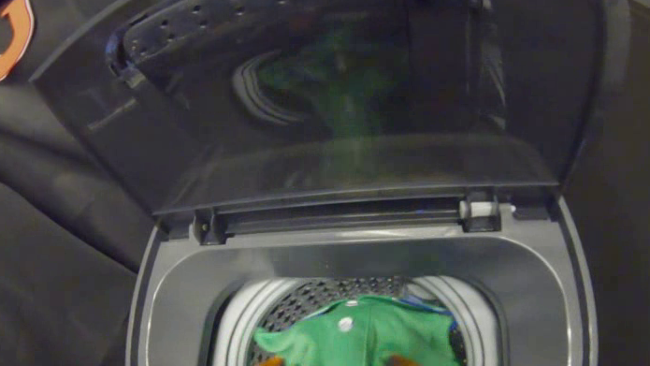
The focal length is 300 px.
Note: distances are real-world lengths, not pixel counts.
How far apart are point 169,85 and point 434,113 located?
0.155 m

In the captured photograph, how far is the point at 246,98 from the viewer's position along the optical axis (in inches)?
6.57

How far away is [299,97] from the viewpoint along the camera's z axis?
0.165 metres

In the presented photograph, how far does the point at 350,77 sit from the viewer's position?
6.00 inches

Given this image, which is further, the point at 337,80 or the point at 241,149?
the point at 241,149

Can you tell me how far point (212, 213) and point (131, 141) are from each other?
9.5cm

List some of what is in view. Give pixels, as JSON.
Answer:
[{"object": "washing machine", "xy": [558, 295]}, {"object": "drum", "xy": [315, 300]}, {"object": "lid", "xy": [334, 61]}]

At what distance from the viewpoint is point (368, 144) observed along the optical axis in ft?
0.605

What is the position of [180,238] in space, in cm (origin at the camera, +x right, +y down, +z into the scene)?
(-12.7, 4.9, 23.7)

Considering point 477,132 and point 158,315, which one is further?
point 158,315

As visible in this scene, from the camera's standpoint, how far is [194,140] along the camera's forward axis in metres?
0.189

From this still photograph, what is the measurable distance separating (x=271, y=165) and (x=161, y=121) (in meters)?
0.086

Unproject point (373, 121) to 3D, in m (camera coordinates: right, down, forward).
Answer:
(0.027, -0.042, 0.172)

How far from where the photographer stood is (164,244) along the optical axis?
9.45 inches

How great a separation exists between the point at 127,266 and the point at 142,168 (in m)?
0.888

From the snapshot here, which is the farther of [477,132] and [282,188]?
[282,188]

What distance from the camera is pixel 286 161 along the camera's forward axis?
0.661 feet

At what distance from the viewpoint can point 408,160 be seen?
0.185 meters
